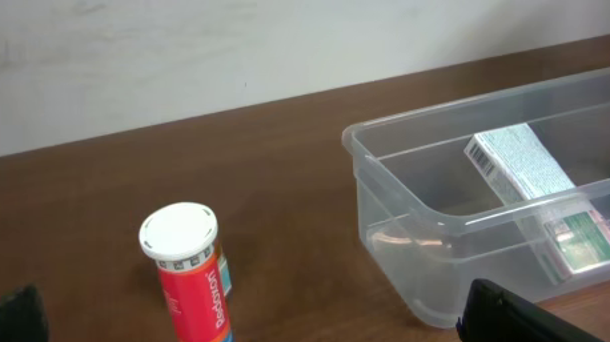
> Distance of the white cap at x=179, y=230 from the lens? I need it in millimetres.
183
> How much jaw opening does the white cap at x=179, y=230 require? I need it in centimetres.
3.2
